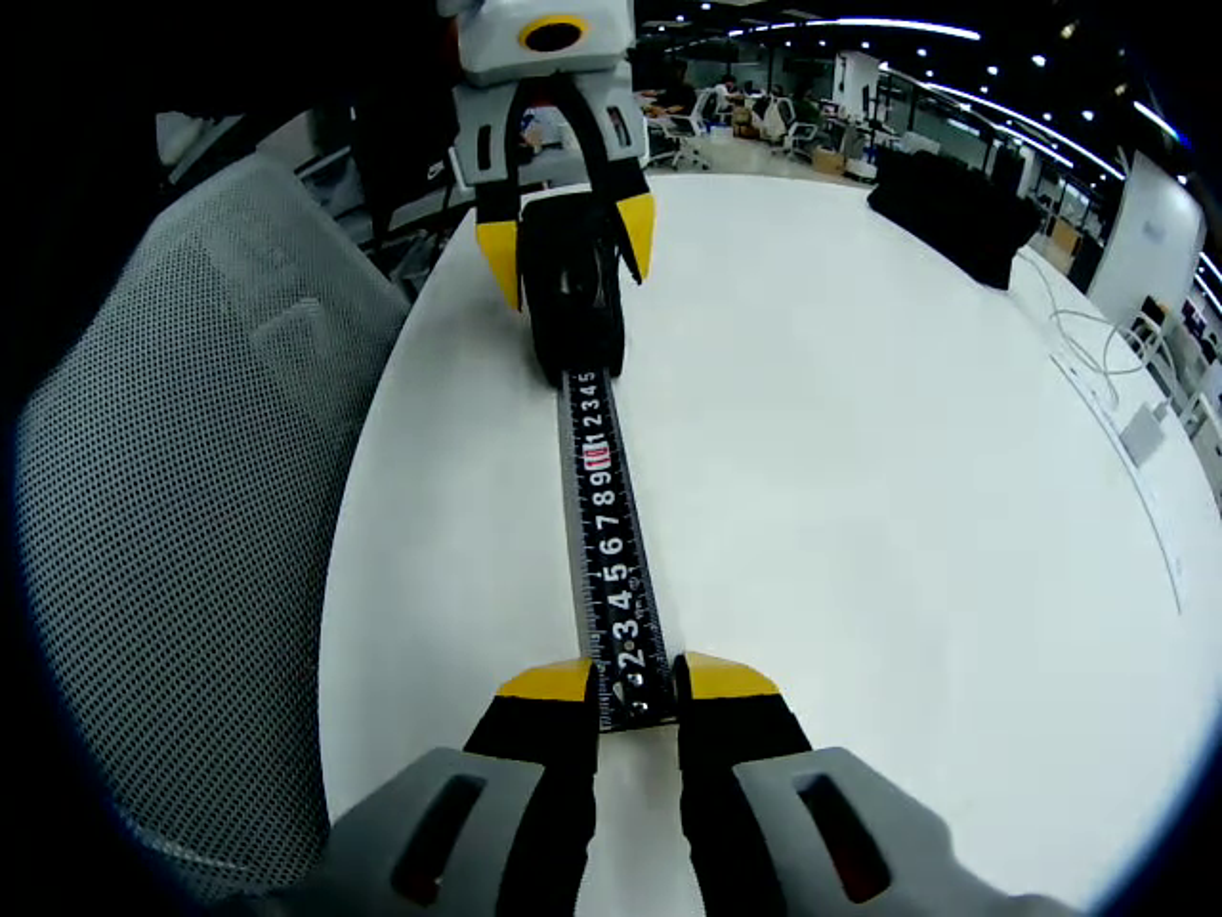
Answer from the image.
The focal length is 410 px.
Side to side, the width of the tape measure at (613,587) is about 0.025 m.
